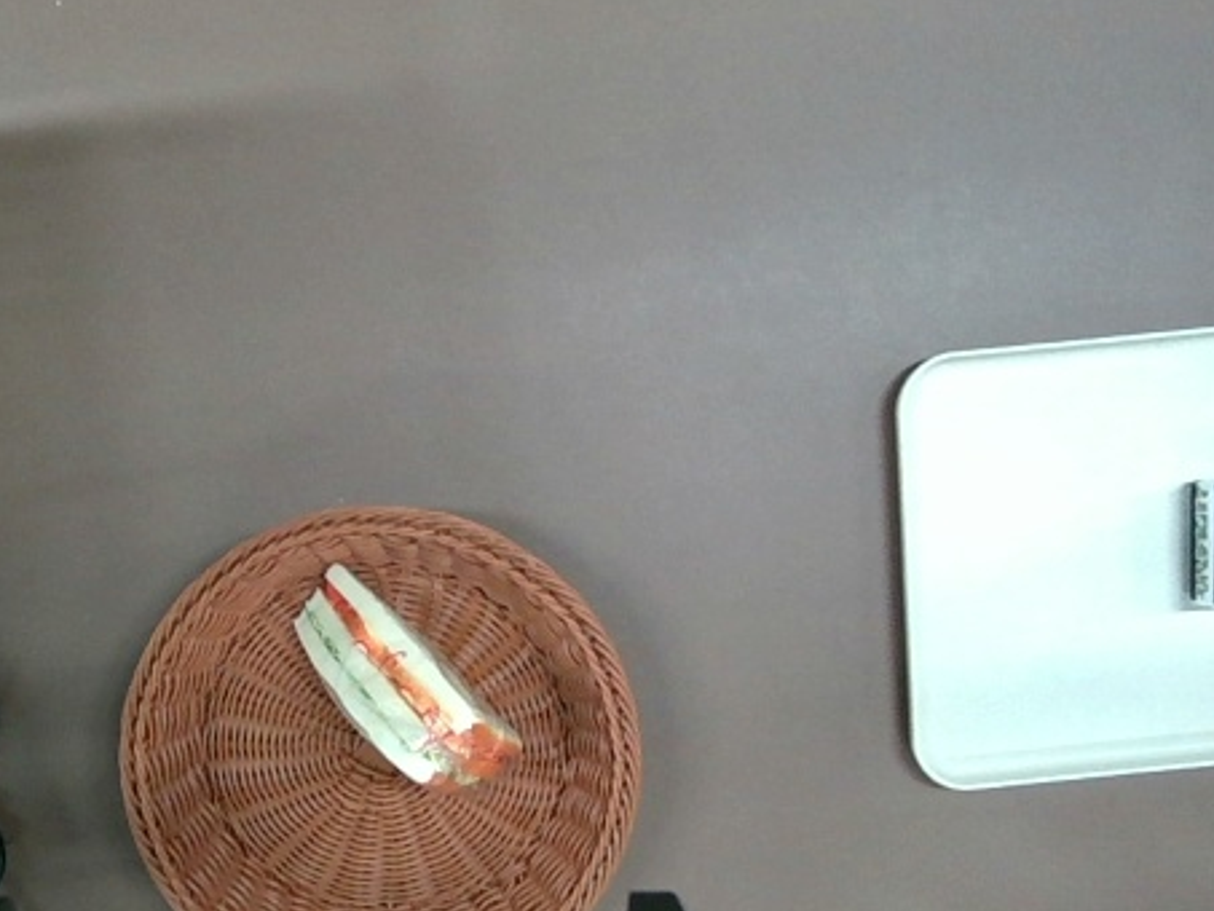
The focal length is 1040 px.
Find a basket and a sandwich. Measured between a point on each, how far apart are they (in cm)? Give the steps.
Basket: at (196, 818), depth ≈ 61.8 cm
Sandwich: at (403, 681), depth ≈ 53.2 cm
Difference in the image plane ≈ 15.7 cm
Depth difference = 61.8 - 53.2 = 8.6 cm
Distance = √(difference in the image plane² + depth difference²) = √(15.7² + 8.6²) = 17.9 cm
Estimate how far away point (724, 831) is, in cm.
64.6
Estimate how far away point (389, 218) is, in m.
0.601
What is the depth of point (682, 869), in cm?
64.9
